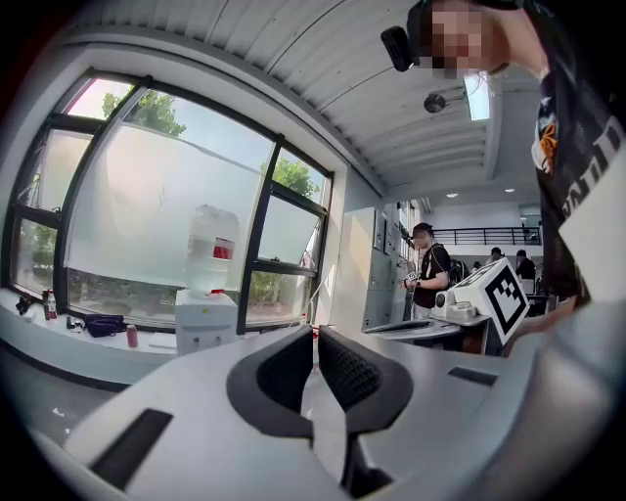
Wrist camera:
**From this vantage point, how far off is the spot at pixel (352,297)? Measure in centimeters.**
Depth: 151.4 cm.

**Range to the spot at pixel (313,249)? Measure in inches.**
It's roughly 78.8 in from the lens.

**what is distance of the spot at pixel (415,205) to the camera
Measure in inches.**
Around 232.4 in.

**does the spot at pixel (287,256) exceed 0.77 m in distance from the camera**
Yes.

